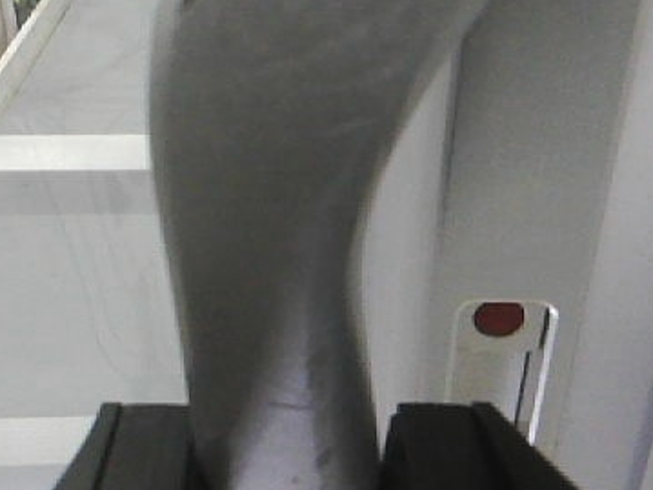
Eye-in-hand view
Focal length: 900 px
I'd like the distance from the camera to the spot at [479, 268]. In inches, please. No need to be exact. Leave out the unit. 8
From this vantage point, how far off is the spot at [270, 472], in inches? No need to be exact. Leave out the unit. 4
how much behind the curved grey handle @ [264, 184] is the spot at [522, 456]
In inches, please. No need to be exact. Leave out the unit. 1
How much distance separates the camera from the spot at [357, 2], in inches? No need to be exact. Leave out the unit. 3
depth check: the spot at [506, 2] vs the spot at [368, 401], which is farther spot at [506, 2]
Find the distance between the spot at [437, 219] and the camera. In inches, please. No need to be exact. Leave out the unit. 8
